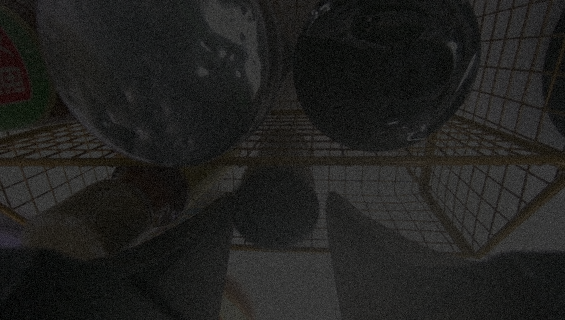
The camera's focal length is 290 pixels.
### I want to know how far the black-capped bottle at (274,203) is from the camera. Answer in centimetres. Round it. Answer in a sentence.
The depth is 12 cm.

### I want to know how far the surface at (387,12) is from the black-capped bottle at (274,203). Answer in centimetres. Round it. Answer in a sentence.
I'd say 8 cm.

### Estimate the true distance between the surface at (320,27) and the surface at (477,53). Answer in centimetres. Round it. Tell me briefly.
approx 5 cm

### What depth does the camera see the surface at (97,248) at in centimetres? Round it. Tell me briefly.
Somewhere near 9 cm.

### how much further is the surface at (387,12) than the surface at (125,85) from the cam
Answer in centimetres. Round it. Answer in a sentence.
The surface at (387,12) is 2 cm farther back.

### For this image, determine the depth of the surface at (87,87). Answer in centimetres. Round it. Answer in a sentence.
The camera is 7 cm from the surface at (87,87).

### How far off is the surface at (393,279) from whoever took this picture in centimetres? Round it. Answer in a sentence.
The camera is 6 cm from the surface at (393,279).

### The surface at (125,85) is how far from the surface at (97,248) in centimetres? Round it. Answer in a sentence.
It comes to 5 cm.

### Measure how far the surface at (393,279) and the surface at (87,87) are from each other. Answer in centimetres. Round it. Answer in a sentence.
I get 8 cm.

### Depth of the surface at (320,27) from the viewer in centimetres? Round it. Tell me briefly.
10 cm from the camera.

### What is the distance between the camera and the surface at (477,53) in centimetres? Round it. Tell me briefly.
Roughly 9 cm.

